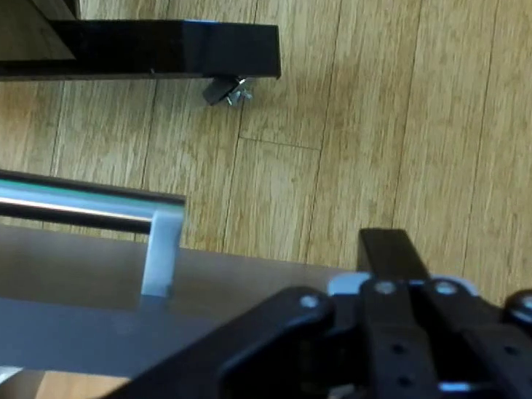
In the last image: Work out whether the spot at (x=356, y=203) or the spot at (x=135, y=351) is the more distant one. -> spot at (x=356, y=203)
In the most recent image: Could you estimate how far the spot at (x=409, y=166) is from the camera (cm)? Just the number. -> 87.1
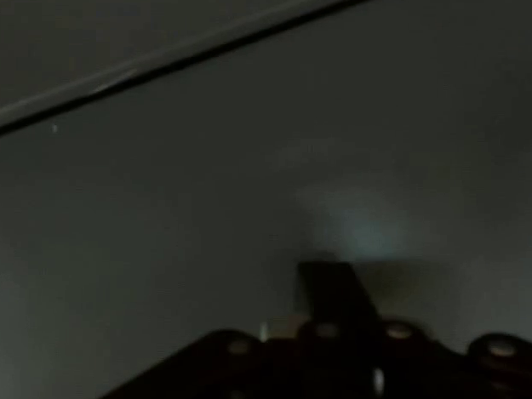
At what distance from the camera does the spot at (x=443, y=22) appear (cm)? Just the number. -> 18.2
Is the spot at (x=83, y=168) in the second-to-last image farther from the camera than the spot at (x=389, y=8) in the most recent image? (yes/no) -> yes
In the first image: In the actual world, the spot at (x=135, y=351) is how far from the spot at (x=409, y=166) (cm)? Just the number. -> 77.6
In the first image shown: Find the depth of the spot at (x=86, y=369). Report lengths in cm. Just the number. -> 14.9
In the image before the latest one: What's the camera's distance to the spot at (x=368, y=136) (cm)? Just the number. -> 86.8
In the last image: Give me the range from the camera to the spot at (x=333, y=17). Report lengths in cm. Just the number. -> 17.9
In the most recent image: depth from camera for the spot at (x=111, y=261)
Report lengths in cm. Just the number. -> 17.7
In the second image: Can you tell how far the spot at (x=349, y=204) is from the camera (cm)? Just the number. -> 18.2
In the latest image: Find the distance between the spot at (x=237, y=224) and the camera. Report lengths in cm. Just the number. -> 17.9
